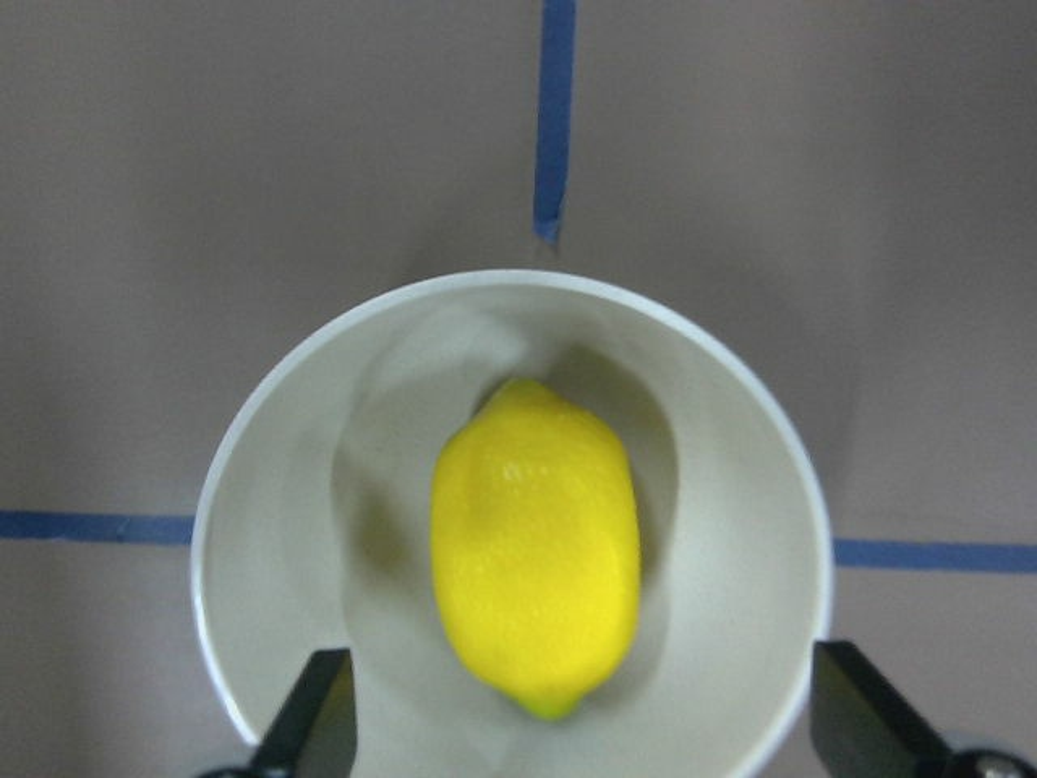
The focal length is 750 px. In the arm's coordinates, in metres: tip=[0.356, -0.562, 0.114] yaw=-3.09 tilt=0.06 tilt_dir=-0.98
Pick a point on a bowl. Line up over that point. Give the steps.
Bowl: at (311, 530)
Where the gripper would land: (564, 524)
Gap right in the image: about -0.083 m
Gap up in the image: about 0.008 m
Image right, in the arm's axes = (cos(yaw), sin(yaw)) = (cos(-3.09), sin(-3.09)) = (-0.999, -0.052)
Image up, in the arm's axes = (-sin(yaw), cos(yaw)) = (0.052, -0.999)
Move = gap right * image right + gap up * image up = -0.083 * (-0.999, -0.052) + 0.008 * (0.052, -0.999) = (0.083, -0.004) m
New position = tip + move = (0.356, -0.562) + (0.083, -0.004) = (0.439, -0.566) m
Length of the move = sqrt(0.083^2 + (-0.004)^2) = 0.083 m
Lined up before moving (within 0.02 m)? 0.083 >= 0.02, so no
